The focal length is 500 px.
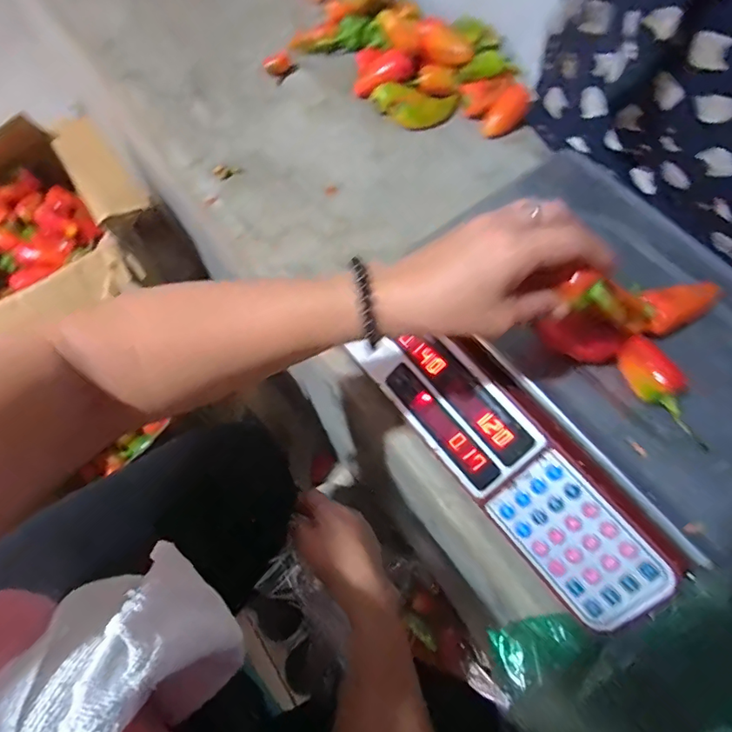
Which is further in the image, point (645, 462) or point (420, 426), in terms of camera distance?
point (420, 426)

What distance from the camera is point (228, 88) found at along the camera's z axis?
0.712 m

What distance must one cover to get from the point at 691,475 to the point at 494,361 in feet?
0.559

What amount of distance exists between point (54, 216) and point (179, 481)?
2.039ft

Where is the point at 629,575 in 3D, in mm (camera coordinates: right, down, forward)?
(205, 162, 392)

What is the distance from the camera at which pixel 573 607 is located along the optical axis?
16.27 inches

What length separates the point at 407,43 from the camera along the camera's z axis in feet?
2.224

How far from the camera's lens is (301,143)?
682 millimetres

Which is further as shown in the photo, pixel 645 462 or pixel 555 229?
pixel 645 462

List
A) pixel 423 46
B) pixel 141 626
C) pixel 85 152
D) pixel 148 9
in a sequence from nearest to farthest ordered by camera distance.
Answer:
pixel 141 626 → pixel 423 46 → pixel 148 9 → pixel 85 152

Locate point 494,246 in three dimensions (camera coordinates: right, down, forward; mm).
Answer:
(72, -68, 285)

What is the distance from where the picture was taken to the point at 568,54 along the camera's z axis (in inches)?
21.67

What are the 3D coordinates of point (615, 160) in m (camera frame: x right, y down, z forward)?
(0.289, -0.238, 0.585)

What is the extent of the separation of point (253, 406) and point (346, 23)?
0.632m

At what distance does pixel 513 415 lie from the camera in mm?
434

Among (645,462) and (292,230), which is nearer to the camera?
(645,462)

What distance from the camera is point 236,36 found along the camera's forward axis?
0.770 meters

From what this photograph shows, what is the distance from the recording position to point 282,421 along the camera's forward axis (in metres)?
0.945

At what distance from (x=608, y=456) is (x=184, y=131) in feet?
2.109

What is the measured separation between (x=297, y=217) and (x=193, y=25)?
1.441 ft

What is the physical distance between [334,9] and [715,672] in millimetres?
940

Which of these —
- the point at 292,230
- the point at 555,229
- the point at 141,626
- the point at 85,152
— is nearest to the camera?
the point at 141,626

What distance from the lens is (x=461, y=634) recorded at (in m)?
0.775
